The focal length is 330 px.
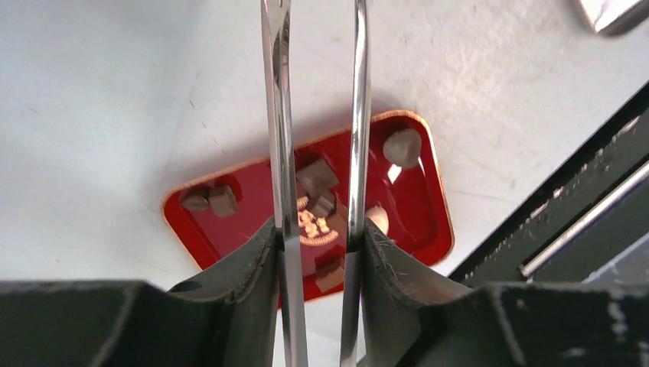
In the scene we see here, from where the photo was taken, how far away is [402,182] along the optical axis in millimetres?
300

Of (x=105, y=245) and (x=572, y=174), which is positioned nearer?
(x=572, y=174)

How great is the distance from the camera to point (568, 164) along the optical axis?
0.987 ft

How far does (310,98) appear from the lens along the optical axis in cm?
26.4

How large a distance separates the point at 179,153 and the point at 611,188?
0.403m

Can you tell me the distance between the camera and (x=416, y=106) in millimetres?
270

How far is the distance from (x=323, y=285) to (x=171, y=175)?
0.589 feet

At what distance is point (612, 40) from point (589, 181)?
0.126m

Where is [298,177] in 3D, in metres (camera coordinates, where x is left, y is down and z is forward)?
(0.024, -0.005, 0.276)

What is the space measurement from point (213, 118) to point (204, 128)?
0.012 meters

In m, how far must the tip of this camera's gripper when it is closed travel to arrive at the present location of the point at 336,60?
0.152

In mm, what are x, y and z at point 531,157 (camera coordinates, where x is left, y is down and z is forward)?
(-185, -25, 296)

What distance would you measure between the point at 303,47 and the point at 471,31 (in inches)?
4.99

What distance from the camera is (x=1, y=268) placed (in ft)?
1.104

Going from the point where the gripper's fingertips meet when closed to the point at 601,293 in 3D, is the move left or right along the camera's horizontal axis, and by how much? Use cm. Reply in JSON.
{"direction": "right", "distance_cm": 3.1}

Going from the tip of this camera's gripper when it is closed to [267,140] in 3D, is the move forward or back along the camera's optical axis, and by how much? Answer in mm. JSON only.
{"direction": "forward", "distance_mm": 130}

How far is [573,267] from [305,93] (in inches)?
13.50

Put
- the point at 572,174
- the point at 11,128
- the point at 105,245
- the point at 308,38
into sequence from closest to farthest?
the point at 308,38
the point at 11,128
the point at 572,174
the point at 105,245

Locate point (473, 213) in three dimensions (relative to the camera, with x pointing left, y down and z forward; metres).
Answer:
(-0.144, 0.029, 0.324)

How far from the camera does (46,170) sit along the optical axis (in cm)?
28.6

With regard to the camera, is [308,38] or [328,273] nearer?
[308,38]

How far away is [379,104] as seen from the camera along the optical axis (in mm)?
268

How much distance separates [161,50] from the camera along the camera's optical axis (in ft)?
0.799

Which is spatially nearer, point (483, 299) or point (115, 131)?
point (483, 299)

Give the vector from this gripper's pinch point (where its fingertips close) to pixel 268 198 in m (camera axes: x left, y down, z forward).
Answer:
(0.052, -0.005, 0.157)

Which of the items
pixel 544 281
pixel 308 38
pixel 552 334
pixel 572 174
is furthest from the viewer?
pixel 544 281

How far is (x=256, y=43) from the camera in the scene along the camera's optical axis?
24.4 cm
